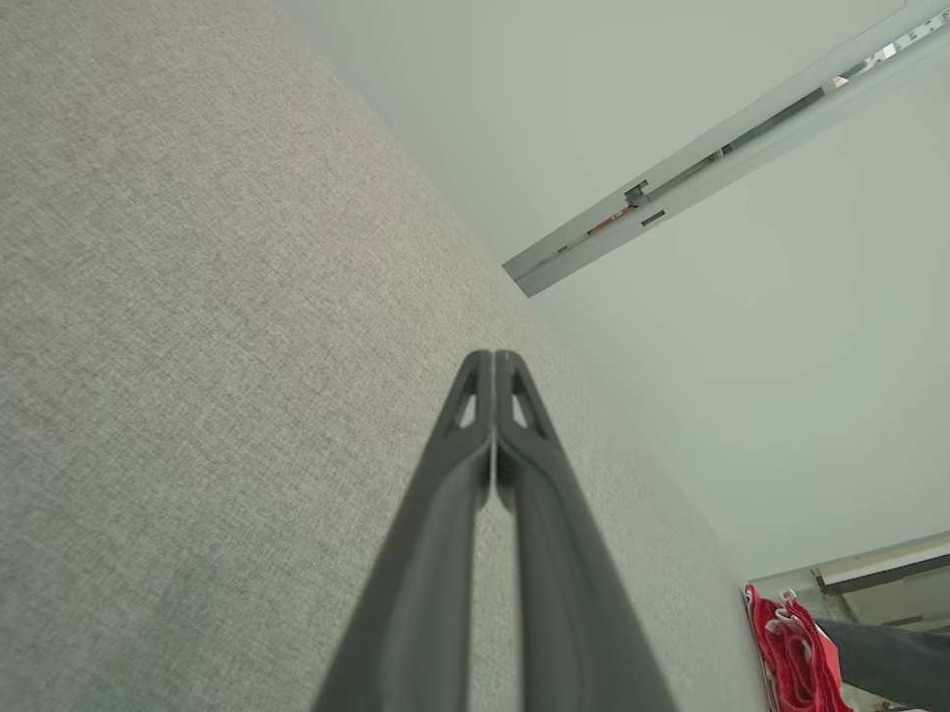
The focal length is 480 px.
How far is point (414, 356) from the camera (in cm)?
27.2
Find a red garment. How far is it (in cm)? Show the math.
Location: (796, 649)
Opposite edges: (762, 658), (830, 640)
Size in the image = sqrt((830 - 762)**2 + (658 - 640)**2) = 70 px
Physical size ~ 7.3 cm
Depth = focal length * physical size / size in the image = 480 * 7.3 / 70 = 50.1 cm
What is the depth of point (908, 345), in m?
0.75
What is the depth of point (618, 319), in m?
0.81
